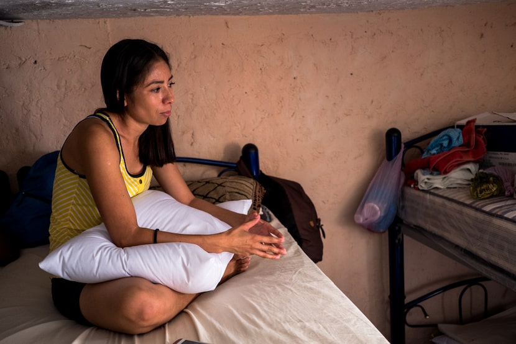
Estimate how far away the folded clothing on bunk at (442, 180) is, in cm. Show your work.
Endpoints: (413, 178), (478, 170)
Actual size ≈ 31.0 cm
Size in pixels = √((478 − 413)² + (178 − 170)²) = 65 px
Focal length ≈ 430 px
Distance = focal length × actual size ÷ size in pixels = 430 × 31.0 ÷ 65 = 205.1 cm
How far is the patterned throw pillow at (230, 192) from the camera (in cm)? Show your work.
Endpoints: (187, 182), (262, 199)
Actual size ≈ 34.9 cm
Size in pixels = √((262 − 187)² + (199 − 182)²) = 77 px
Distance = focal length × actual size ÷ size in pixels = 430 × 34.9 ÷ 77 = 194.9 cm
